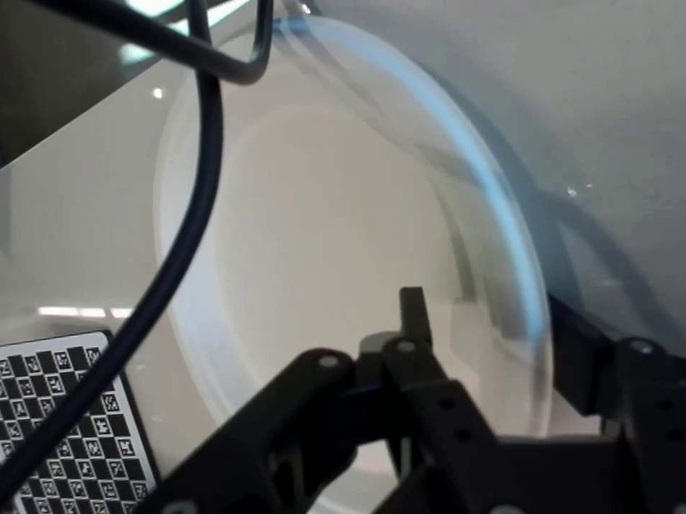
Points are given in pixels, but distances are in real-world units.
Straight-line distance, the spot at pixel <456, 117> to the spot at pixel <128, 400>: 39.2 cm.
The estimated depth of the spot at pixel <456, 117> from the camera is 16.0 cm.
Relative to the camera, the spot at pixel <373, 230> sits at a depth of 20.4 cm.
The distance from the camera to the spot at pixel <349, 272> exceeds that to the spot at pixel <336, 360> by 9.9 cm.
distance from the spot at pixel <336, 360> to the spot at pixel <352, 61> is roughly 10.8 cm
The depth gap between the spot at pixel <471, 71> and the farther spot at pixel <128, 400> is 28.7 cm.
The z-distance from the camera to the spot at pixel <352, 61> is 17.9 cm.
